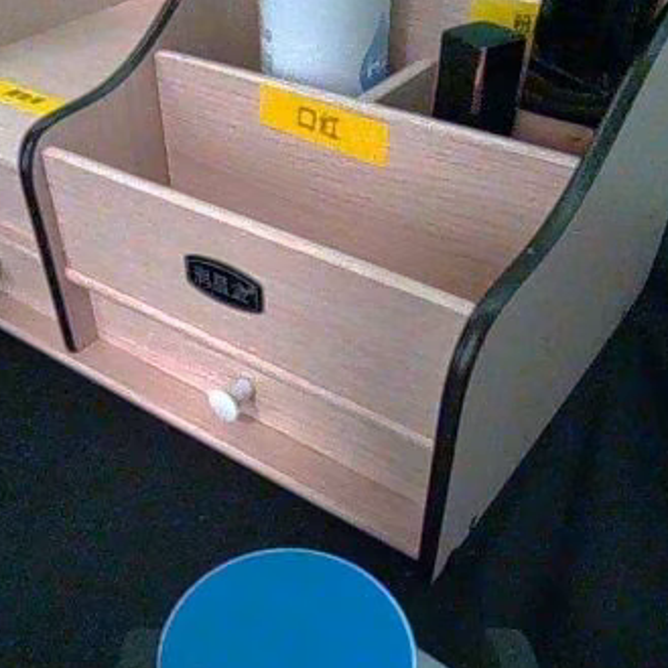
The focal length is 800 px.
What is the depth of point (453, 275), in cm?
25.8
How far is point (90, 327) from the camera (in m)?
0.313
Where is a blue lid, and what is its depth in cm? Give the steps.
Location: (285, 660)
Edges: (159, 666), (415, 666)
Apparent size = 415 - 159 = 256 px
Actual size ≈ 5.3 cm
Depth = focal length * actual size / apparent size = 800 * 5.3 / 256 = 16.6 cm
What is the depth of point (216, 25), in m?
0.303
